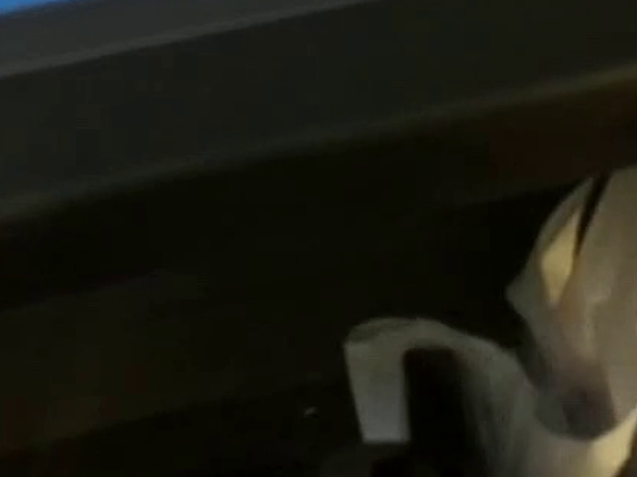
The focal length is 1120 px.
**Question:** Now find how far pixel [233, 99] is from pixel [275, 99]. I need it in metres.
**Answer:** 0.004m

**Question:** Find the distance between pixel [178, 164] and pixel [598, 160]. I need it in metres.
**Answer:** 0.043m

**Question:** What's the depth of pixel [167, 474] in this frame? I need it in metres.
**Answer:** 0.508m

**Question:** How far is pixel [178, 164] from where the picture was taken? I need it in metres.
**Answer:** 0.110m

